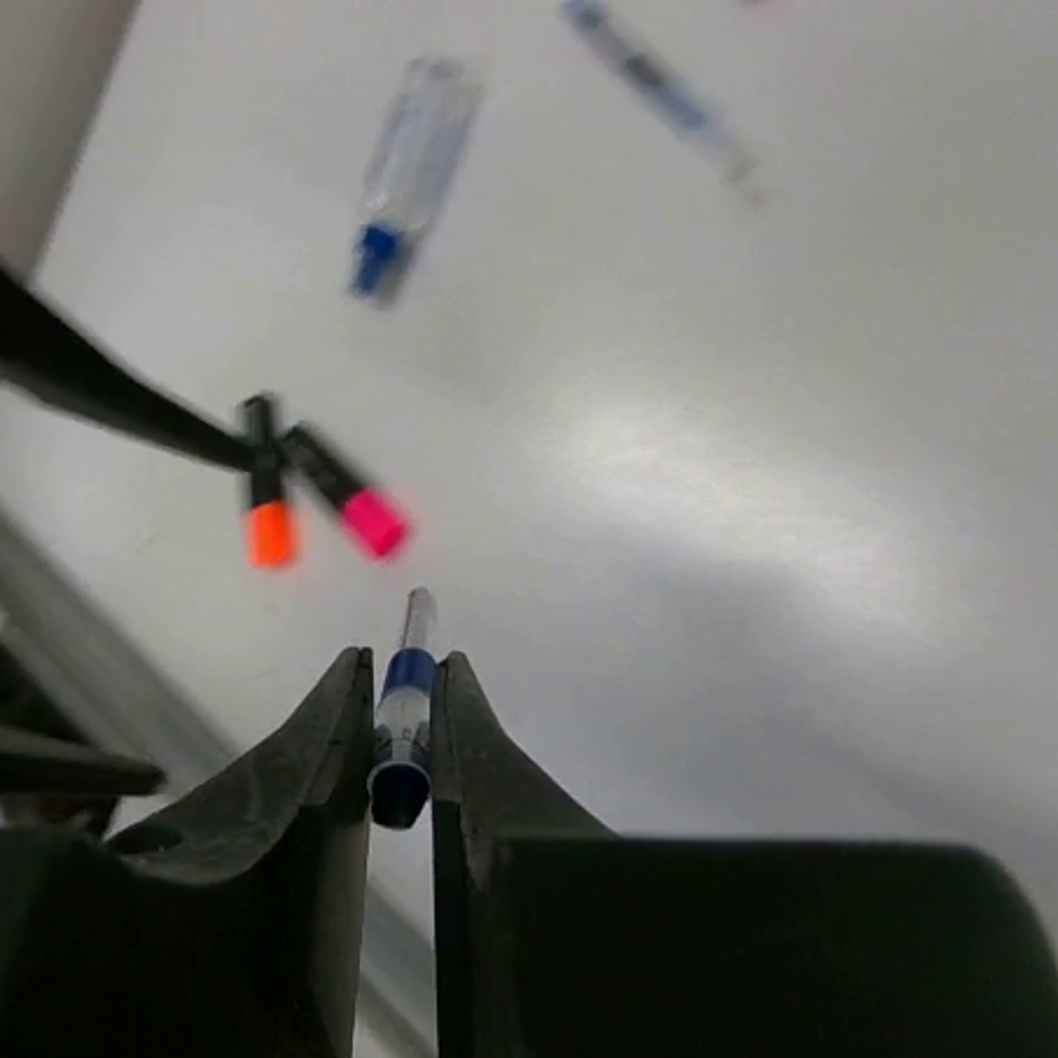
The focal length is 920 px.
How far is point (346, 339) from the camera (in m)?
0.530
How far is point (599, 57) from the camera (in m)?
0.456
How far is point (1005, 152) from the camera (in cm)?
34.9
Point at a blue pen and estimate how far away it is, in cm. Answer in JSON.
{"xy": [620, 47], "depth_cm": 44.9}
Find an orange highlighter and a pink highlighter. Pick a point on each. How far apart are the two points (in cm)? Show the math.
Orange highlighter: at (272, 526), depth ≈ 54.0 cm
Pink highlighter: at (360, 503), depth ≈ 50.4 cm
Offset across the image ≈ 5.7 cm
Depth offset = 54.0 - 50.4 = 3.6 cm
Total distance = sqrt(offset across the image^2 + depth offset^2) = sqrt(5.7^2 + 3.6^2) = 6.7 cm
